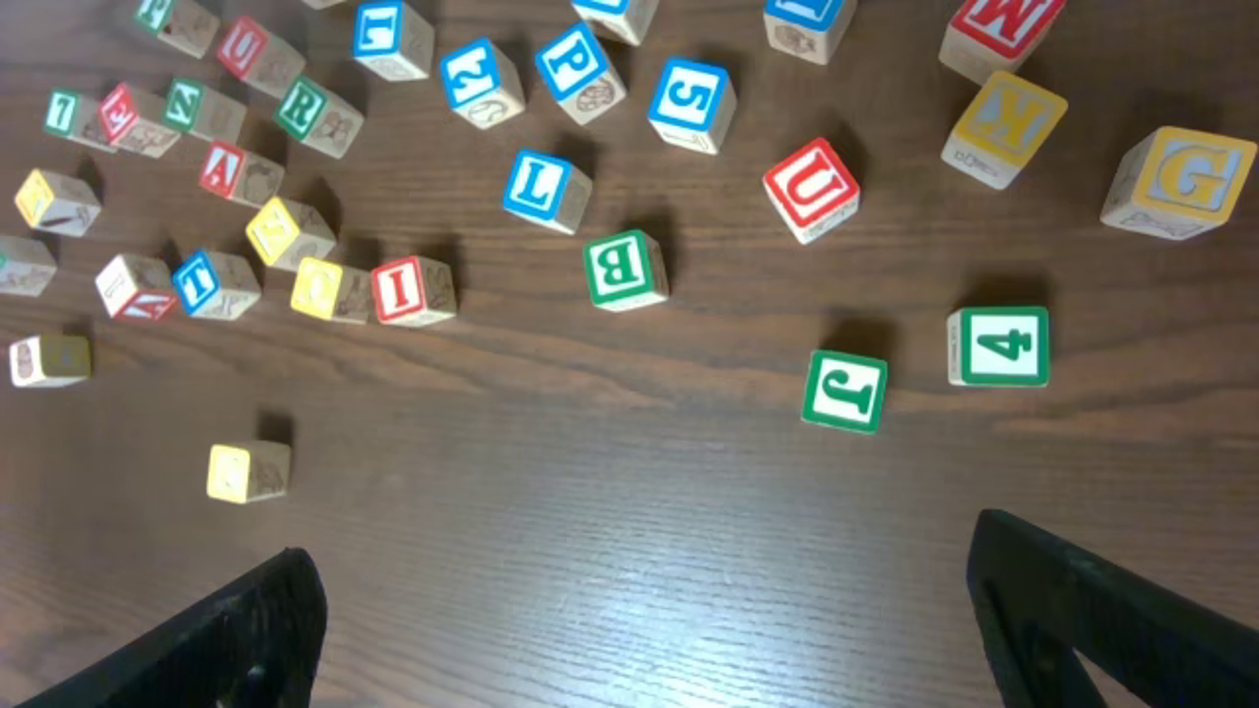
(1) Seen through the front of a slide of this image, which side holds the yellow-topped cube at [1016, 111], right or left?
Solution: Right.
(2) To give the blue-lettered cube at [547, 189] more sideways clearance from the yellow-topped cube at [1016, 111], which way should the blue-lettered cube at [547, 189] be slid in the image, right or left?
Solution: Left.
